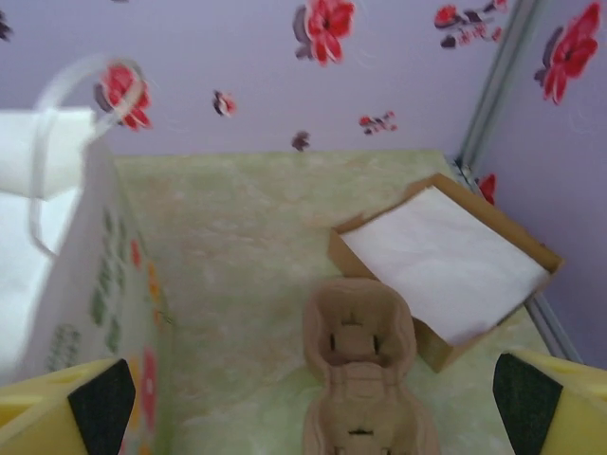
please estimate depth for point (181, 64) 56 centimetres
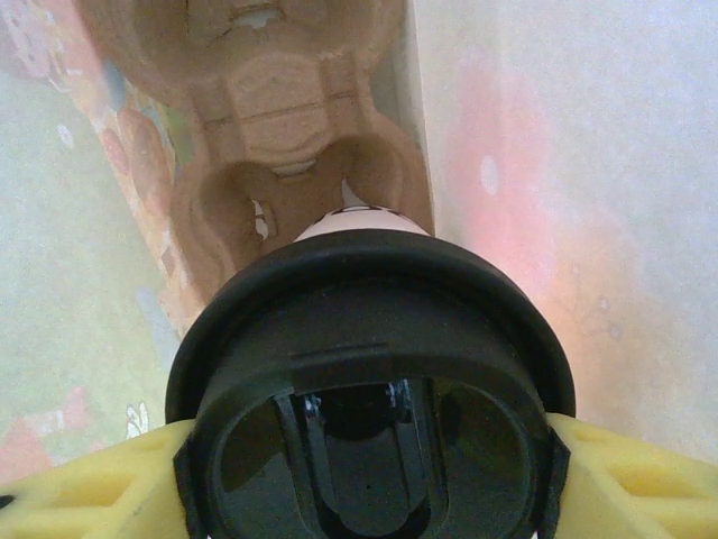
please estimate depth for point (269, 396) 7 centimetres
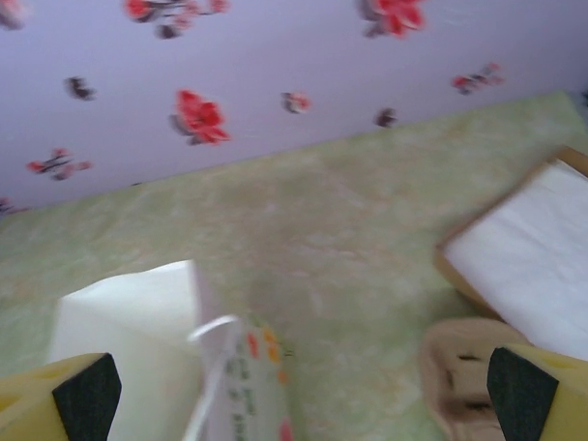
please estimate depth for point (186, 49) 50 centimetres
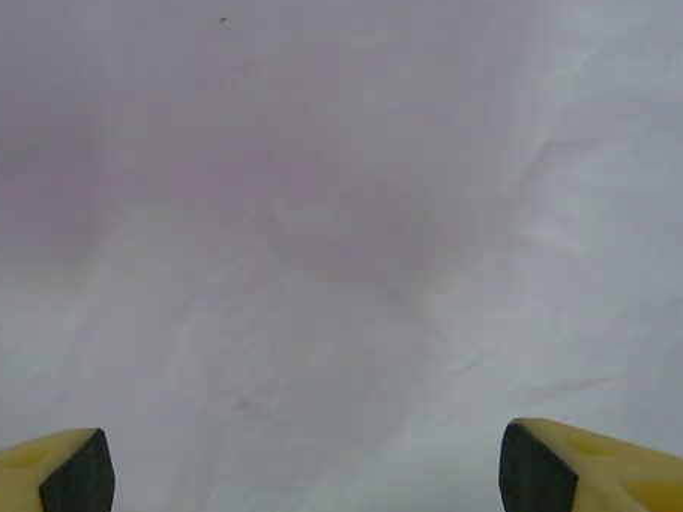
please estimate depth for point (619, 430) 13 centimetres
